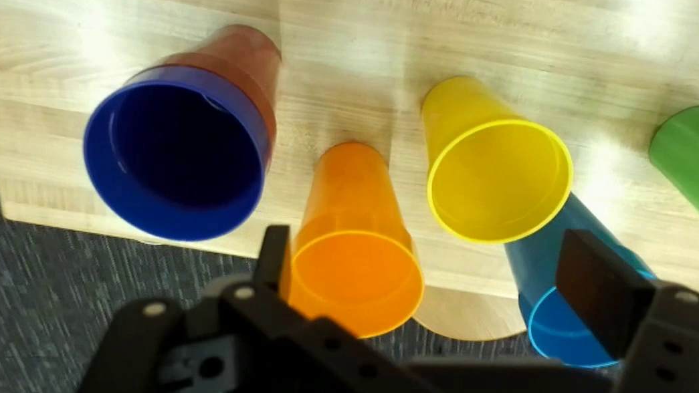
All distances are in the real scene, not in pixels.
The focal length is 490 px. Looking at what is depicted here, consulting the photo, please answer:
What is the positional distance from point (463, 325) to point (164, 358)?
93.4 cm

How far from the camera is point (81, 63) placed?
389 millimetres

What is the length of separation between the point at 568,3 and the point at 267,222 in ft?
1.019

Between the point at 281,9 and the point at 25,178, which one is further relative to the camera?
the point at 25,178

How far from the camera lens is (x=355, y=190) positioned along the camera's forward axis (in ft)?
1.119

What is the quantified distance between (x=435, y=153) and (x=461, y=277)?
9.40 inches

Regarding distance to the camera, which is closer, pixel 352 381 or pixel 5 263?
pixel 352 381

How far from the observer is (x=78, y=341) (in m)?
1.948

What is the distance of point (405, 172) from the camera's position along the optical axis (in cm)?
43.8

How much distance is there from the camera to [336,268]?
0.362 meters

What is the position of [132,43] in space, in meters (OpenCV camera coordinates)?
(-0.171, -0.121, 0.381)

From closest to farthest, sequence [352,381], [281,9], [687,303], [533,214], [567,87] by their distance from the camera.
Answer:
[352,381] < [687,303] < [533,214] < [281,9] < [567,87]

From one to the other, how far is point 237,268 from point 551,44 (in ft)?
4.998

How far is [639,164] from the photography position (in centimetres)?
43.6

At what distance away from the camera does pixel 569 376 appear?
0.305ft

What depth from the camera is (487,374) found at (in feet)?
0.303

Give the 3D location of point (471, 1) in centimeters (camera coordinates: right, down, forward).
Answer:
(9.1, -14.5, 36.5)

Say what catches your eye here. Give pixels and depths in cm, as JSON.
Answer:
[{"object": "dark blue cup", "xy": [175, 158], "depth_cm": 30.7}, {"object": "orange cup", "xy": [358, 252], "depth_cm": 36.8}, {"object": "dark red cup", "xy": [242, 67], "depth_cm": 26.9}, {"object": "yellow cup", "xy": [493, 164], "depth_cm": 37.2}]
